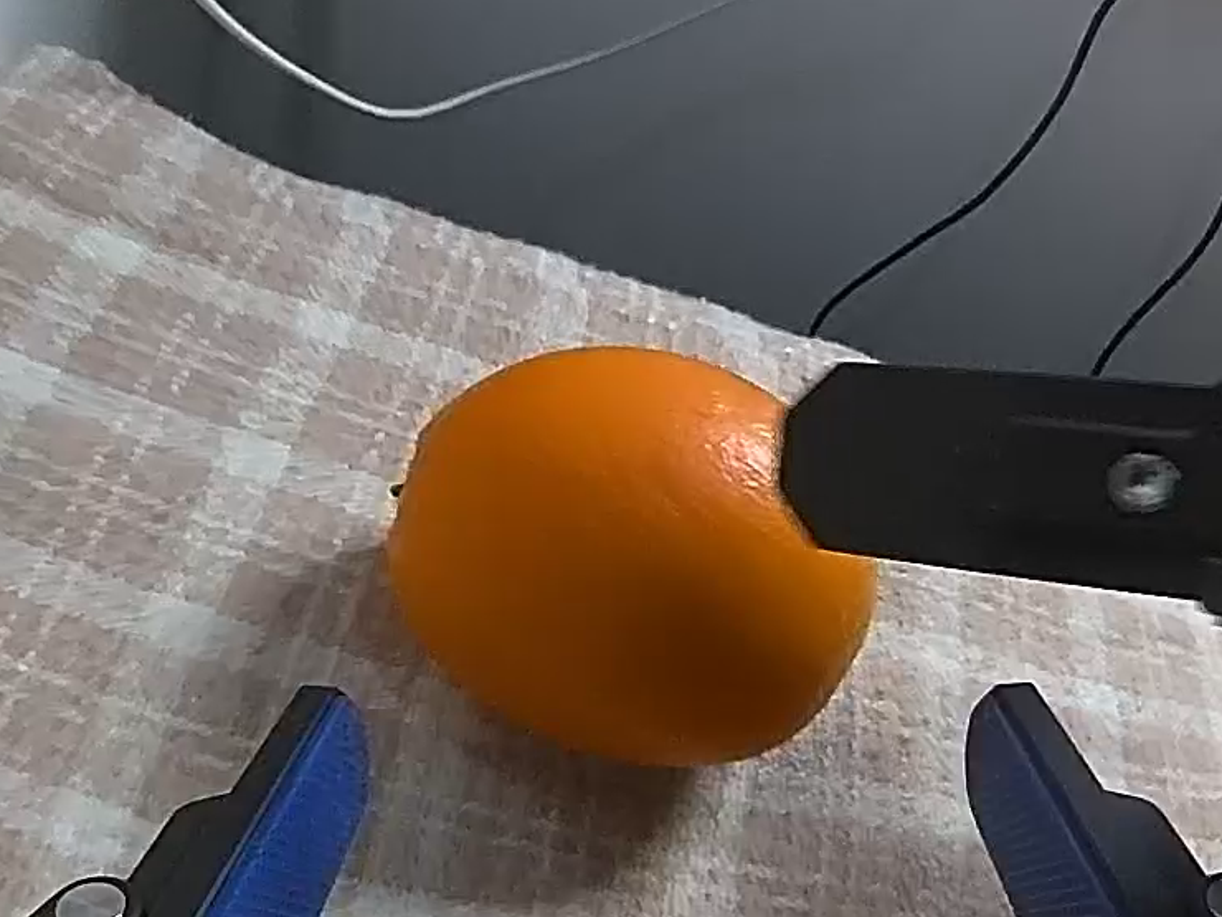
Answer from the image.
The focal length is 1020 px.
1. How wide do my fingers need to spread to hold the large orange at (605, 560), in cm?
7.1 cm
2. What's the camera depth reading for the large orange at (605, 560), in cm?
13.2 cm
